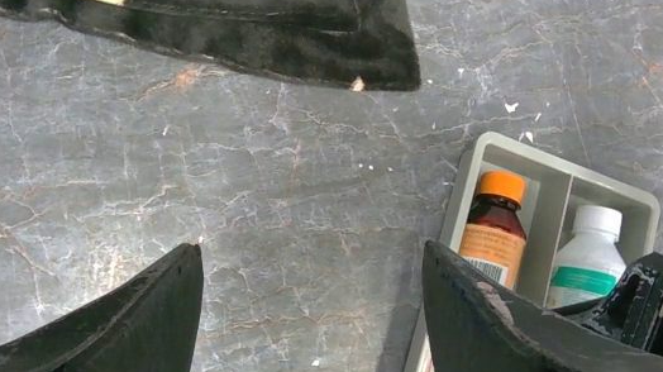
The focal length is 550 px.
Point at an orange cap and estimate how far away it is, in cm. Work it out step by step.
Position in the image: (504, 185)
Edge pixels: (480, 179), (523, 191)
Size in pixels = sqrt((523 - 480)**2 + (191 - 179)**2) = 45 px
Physical size ~ 2.8 cm
Depth = focal length * physical size / size in pixels = 550 * 2.8 / 45 = 34.2 cm
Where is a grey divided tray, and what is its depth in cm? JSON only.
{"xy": [563, 186], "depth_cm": 37.0}
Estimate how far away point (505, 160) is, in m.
0.371
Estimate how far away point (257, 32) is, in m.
0.358
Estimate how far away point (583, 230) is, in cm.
36.8
